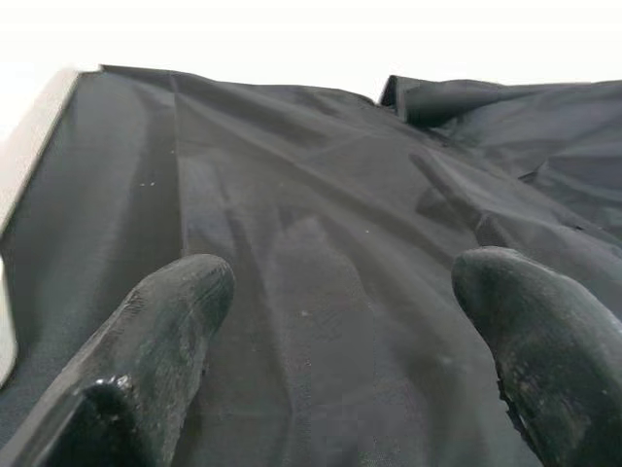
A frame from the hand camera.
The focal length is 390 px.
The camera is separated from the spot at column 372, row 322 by 20 cm.
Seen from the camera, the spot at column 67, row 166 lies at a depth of 28 cm.
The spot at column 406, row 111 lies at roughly 52 cm from the camera.
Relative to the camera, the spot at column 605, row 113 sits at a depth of 44 cm.
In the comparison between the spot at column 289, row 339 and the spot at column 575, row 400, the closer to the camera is the spot at column 575, row 400.
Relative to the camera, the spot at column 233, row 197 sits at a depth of 28 cm.
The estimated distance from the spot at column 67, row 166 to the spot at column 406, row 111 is 40 cm.
